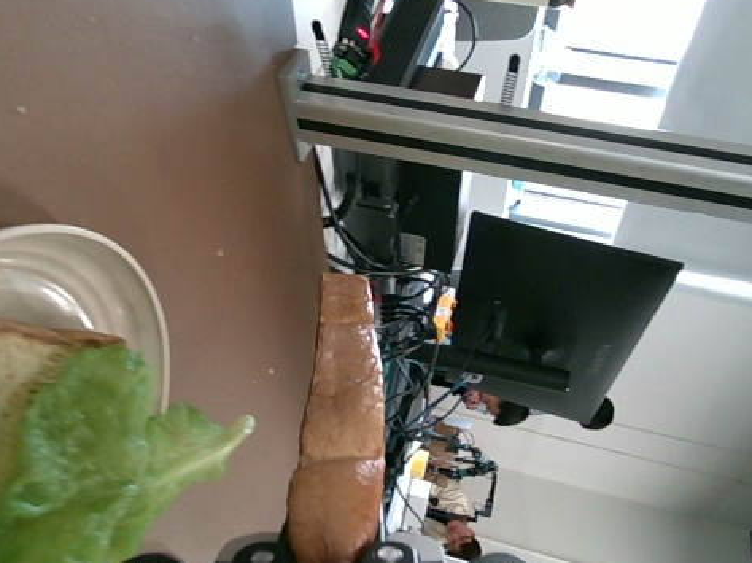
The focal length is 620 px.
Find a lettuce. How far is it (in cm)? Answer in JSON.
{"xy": [86, 468], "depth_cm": 24.4}
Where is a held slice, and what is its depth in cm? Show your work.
Location: (344, 412)
Endpoints: (299, 459), (383, 468)
Apparent size = sqrt((383 - 299)**2 + (468 - 459)**2) = 84 px
Physical size ~ 1.7 cm
Depth = focal length * physical size / apparent size = 620 * 1.7 / 84 = 12.5 cm
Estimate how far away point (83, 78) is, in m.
0.26
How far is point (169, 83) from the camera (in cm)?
31.8
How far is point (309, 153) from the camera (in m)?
0.52
